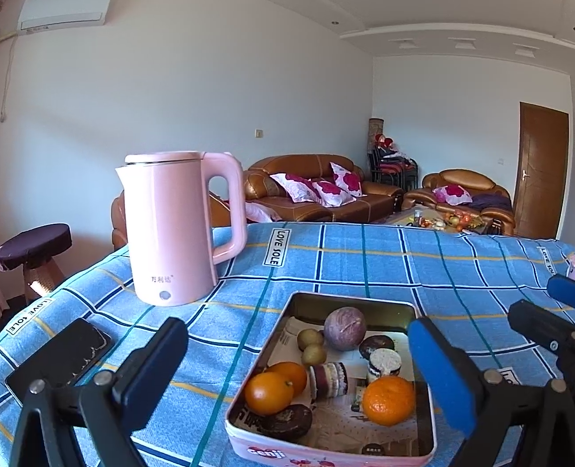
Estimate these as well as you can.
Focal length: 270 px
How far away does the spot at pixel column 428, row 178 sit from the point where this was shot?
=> 355.5 cm
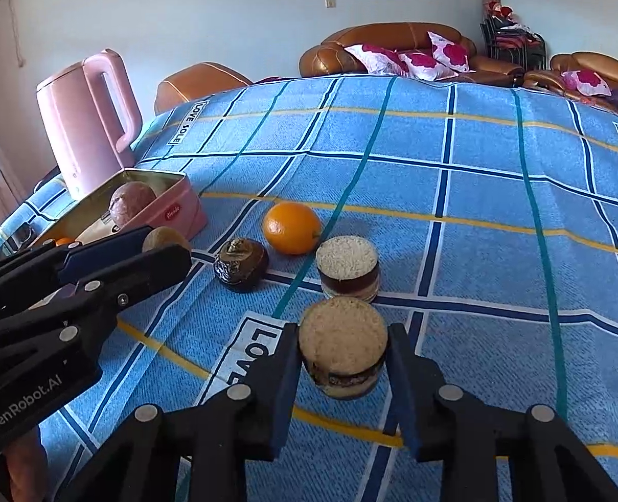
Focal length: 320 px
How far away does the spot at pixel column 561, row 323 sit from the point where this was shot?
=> 12.4 cm
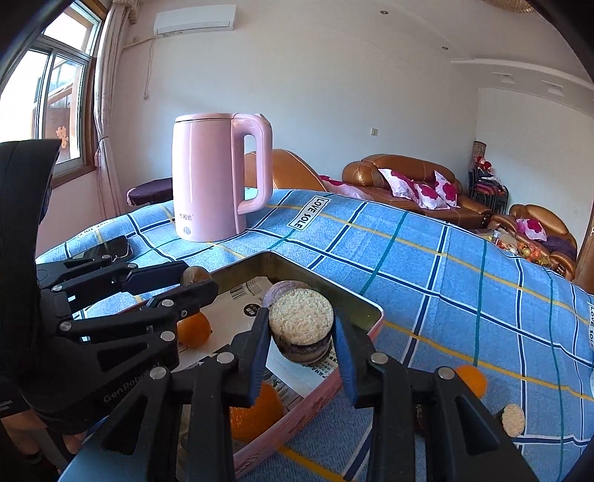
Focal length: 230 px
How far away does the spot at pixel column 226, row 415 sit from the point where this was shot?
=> 5.4 cm
